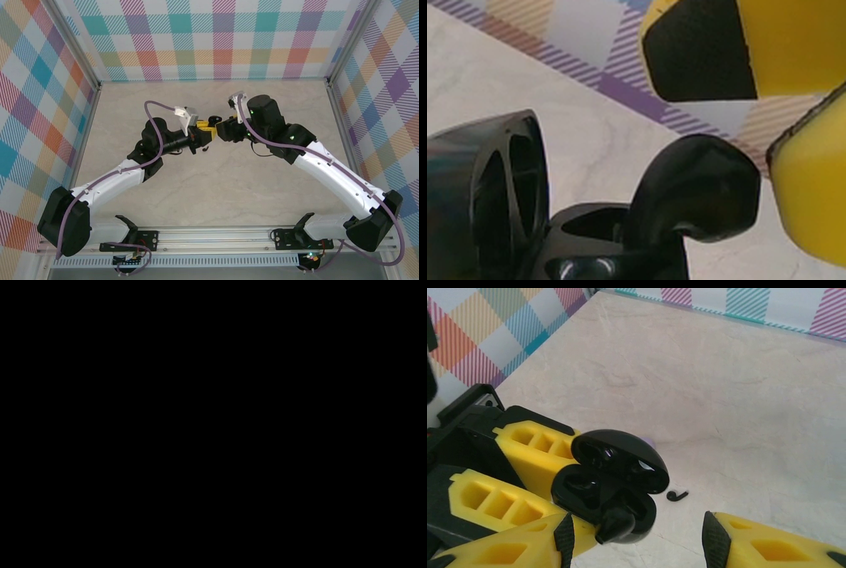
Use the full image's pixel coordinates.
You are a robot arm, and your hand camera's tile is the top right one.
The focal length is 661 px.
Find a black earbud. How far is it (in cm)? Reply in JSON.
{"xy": [699, 188], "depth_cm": 8.5}
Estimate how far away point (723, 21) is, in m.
0.122
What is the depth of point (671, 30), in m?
0.120
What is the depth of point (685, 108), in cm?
77.2
